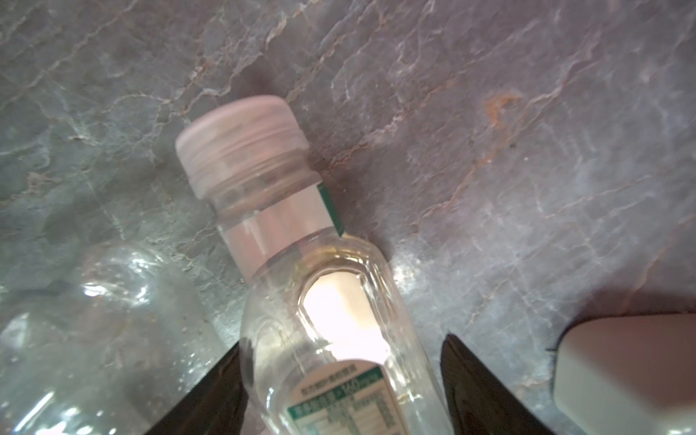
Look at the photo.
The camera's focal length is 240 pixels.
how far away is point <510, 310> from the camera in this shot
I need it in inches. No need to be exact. 6 inches.
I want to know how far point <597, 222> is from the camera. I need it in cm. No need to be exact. 14 centimetres.
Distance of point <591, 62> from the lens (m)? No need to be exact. 0.12 metres.
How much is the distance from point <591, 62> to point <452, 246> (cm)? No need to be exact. 11 centimetres.
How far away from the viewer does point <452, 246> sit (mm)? 132 millimetres.
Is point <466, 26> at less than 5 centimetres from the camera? No.
